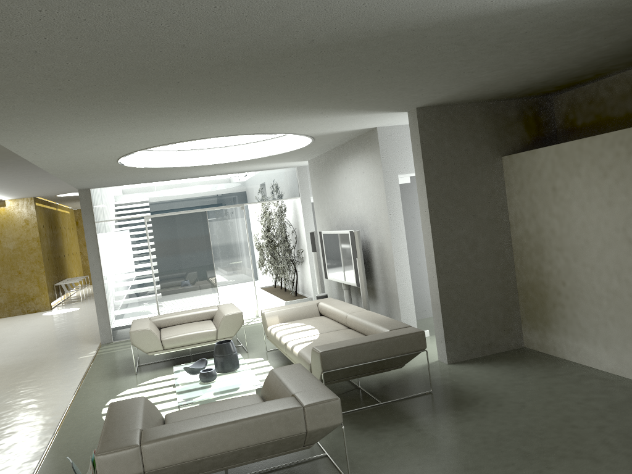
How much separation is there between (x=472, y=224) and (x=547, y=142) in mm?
1330

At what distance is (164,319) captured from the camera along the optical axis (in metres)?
7.85

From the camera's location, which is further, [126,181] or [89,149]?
[126,181]

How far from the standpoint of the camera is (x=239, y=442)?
3.29 m

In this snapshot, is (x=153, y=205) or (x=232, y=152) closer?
(x=232, y=152)

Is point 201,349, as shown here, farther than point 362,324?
Yes

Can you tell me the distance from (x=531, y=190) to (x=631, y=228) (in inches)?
48.3

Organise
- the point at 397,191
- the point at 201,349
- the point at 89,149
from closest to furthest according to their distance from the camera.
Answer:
the point at 89,149
the point at 397,191
the point at 201,349

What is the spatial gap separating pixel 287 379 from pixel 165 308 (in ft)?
20.6

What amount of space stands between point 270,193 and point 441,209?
511cm

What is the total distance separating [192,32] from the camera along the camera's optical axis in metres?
2.65

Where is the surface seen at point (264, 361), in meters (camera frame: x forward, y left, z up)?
(6.88, 0.65, -1.56)

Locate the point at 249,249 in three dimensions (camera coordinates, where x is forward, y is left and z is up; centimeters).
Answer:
(1016, 123, -22)

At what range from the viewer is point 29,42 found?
8.22ft

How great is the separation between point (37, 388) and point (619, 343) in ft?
21.9

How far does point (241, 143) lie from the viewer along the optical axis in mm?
8189

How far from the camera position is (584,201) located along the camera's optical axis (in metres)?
4.90

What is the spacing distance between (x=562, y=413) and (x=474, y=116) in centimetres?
313

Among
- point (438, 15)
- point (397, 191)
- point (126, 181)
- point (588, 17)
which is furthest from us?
point (126, 181)

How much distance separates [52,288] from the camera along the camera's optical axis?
16.6 m

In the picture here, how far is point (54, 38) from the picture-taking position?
8.20 feet

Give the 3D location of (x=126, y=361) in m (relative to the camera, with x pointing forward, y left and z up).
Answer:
(7.92, 2.75, -1.80)

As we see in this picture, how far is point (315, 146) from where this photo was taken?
7.77 metres
